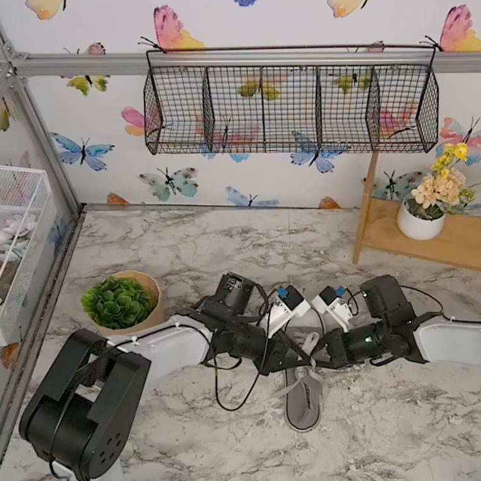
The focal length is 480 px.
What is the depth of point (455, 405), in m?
0.909
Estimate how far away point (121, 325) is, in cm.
88.7
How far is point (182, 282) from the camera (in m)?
1.092
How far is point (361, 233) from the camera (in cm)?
106.0
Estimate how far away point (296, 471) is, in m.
0.840
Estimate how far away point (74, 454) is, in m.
0.470
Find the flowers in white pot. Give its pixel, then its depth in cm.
(444, 190), 92.2 cm
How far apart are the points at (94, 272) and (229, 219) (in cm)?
34.4
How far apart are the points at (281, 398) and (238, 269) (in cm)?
33.3
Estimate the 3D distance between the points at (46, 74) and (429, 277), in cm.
92.6
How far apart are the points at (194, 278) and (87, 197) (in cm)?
39.6
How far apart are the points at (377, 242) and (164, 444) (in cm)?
59.3
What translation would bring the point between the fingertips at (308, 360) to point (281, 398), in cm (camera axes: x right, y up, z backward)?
-4.9, -7.8, -3.1
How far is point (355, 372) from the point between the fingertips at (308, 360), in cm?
13.1
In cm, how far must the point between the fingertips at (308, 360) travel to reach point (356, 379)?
13.1
